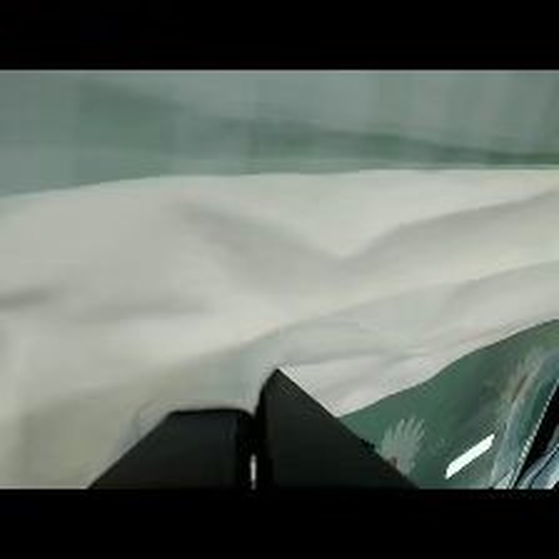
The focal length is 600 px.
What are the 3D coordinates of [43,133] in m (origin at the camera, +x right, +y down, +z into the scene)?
(-0.067, -0.048, 0.184)

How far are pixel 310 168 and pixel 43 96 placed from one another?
13.5 cm

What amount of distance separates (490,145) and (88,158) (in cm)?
29.8

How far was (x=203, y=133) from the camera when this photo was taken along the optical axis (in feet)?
0.748

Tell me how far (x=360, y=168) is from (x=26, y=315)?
7.17 inches

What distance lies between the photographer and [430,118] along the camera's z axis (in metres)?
0.337

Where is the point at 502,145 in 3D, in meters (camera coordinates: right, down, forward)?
(0.168, -0.100, 0.416)

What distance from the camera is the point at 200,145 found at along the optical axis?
0.229m

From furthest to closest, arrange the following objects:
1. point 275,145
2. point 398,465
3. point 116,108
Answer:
point 398,465, point 275,145, point 116,108

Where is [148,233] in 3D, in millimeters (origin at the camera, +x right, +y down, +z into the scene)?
(-43, -22, 230)

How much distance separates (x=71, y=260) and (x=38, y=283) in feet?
0.044

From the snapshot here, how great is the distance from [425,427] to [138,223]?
0.397 meters

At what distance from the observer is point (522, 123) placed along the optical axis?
0.425 meters

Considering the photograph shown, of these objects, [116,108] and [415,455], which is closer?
[116,108]

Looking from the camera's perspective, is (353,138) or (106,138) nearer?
(106,138)

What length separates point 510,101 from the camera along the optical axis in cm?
39.8

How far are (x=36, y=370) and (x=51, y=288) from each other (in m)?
0.031

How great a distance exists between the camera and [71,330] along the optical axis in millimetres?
222

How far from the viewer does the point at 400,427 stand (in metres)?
0.497

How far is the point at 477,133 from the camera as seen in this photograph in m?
0.383

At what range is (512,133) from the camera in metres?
0.419

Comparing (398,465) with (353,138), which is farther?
(398,465)

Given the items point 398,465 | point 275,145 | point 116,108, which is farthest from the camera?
point 398,465
